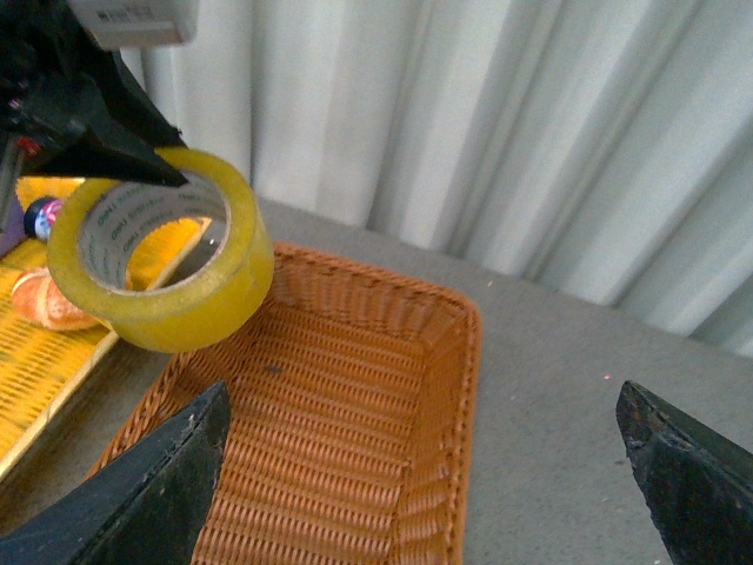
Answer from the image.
Input: By how much, and which way, is the tape located at (108, 217) off to the side of the gripper? Measure in m. Round it.
Output: Left: 0.17 m
Input: Operator question: is the basket located at (351, 373) to the gripper's left in this view? (yes/no)
Output: Yes
Input: If the hand keeps moving straight where it points, how far until the fingertips are level with the basket located at (351, 373)? Measure in m. Round it.
Output: 0.28 m
